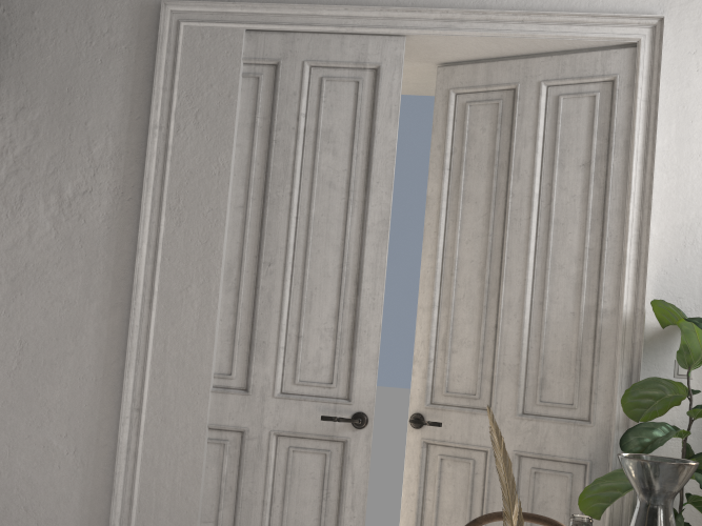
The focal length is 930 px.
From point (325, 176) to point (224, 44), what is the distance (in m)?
0.82

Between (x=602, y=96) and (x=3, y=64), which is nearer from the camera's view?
(x=602, y=96)

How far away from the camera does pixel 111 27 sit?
471cm

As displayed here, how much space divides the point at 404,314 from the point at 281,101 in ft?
137

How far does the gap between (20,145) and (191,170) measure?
35.3 inches

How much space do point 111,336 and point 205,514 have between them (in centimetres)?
97

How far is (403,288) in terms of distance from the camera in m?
45.9

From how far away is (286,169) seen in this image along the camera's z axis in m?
4.50

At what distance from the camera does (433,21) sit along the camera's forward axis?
4.44 m

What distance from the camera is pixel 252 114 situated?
180 inches

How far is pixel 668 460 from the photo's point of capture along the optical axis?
54.8 inches

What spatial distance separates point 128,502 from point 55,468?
407mm

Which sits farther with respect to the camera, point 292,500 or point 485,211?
point 485,211

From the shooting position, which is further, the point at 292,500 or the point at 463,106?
the point at 463,106

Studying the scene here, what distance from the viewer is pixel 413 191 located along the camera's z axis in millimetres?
45240

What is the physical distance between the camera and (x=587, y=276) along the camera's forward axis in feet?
14.1

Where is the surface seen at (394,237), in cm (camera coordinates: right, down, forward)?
(212, -126, 4587)

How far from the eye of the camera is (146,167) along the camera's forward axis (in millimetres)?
4545

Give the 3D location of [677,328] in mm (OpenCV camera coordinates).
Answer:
(1451, 292, 4104)

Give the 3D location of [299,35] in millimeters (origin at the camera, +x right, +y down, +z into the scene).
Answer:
(-248, -1097, 4566)

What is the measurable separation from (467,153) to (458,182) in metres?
0.15
